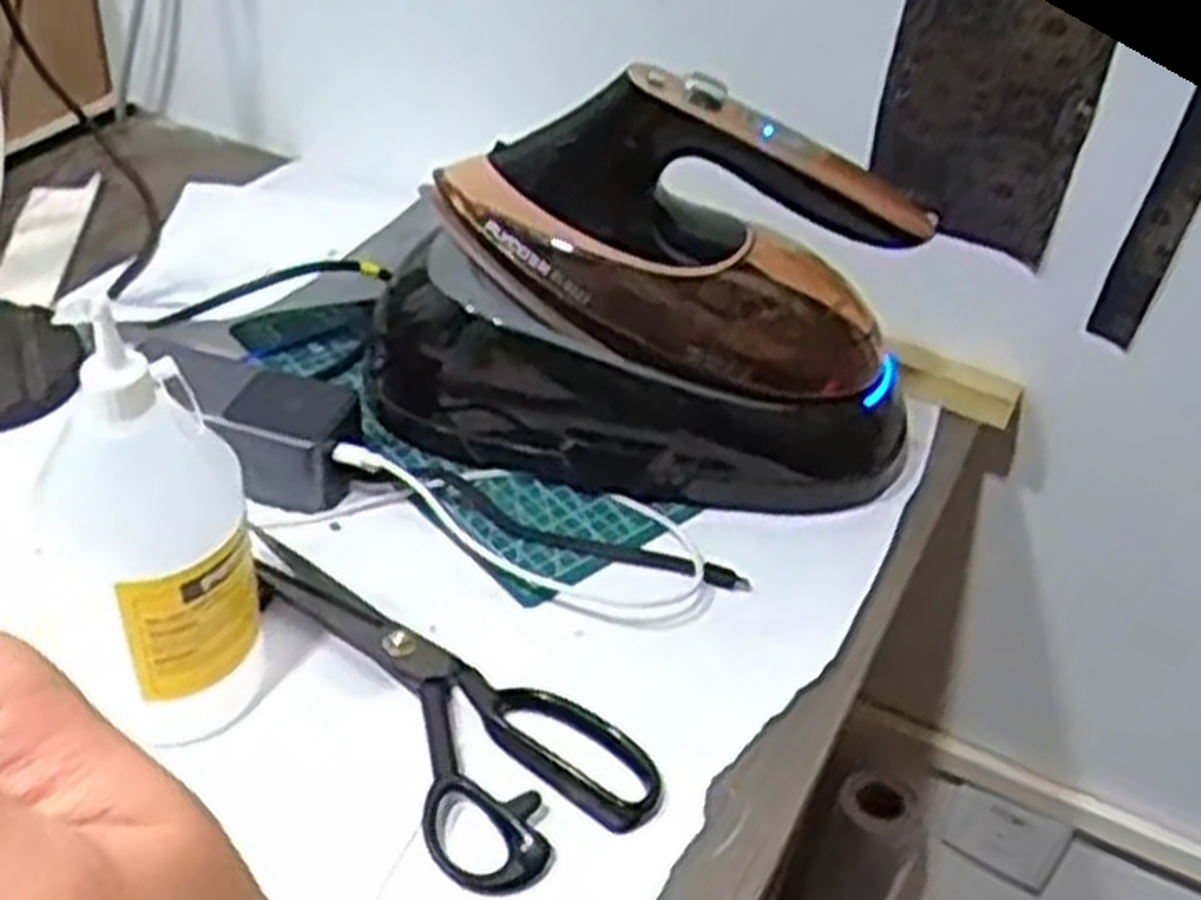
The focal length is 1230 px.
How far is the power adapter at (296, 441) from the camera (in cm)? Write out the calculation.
Edges: (213, 426), (360, 426)
Actual span ≈ 8.0 cm
Apparent span = 360 - 213 = 147 px
Depth = focal length * actual span / apparent span = 1230 * 8.0 / 147 = 66.9 cm
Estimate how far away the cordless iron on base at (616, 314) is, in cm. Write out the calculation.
Edges: (365, 367), (899, 363)
Actual span ≈ 29.9 cm
Apparent span = sqrt((899 - 365)^2 + (367 - 363)^2) = 534 px
Depth = focal length * actual span / apparent span = 1230 * 29.9 / 534 = 68.9 cm
